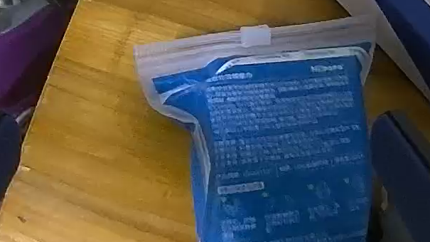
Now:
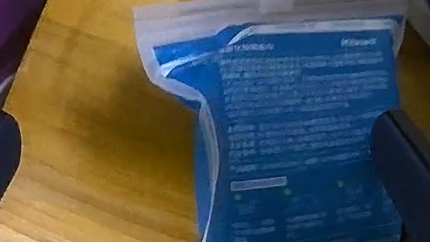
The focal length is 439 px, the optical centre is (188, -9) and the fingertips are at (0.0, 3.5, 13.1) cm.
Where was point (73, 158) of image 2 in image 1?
[88, 176]
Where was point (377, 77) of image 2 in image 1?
[343, 98]
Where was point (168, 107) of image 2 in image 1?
[167, 129]
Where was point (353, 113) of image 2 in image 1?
[321, 128]
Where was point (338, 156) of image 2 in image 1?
[309, 164]
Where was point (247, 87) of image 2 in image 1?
[229, 109]
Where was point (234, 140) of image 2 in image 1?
[219, 153]
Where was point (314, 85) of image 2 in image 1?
[287, 105]
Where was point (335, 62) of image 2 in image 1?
[305, 85]
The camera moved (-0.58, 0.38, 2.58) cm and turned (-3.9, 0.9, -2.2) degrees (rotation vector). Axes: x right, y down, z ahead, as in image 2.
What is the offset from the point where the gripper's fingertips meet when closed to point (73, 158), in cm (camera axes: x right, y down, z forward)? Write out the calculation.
Match in image 1: (88, 176)
Lens distortion: too large to triangulate
Depth by eye ≈ 13.7 cm
Right of the camera ≈ -3.9 cm
Down from the camera ≈ 5.6 cm
From the fingertips = (right, down, depth) - fingertips = (-3.9, 5.6, 13.7) - (0.0, 3.5, 13.1) = (-3.9, 2.1, 0.6) cm
Would the fingertips close on that exact spot? no
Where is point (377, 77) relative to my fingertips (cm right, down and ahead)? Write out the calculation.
Match in image 1: (343, 98)
Lens distortion: too large to triangulate
Depth by eye ≈ 12.8 cm
Right of the camera ≈ 6.0 cm
Down from the camera ≈ 2.7 cm
From the fingertips = (right, down, depth) - fingertips = (6.0, 2.7, 12.8) - (0.0, 3.5, 13.1) = (6.0, -0.8, -0.3) cm
Would the fingertips close on that exact spot? no
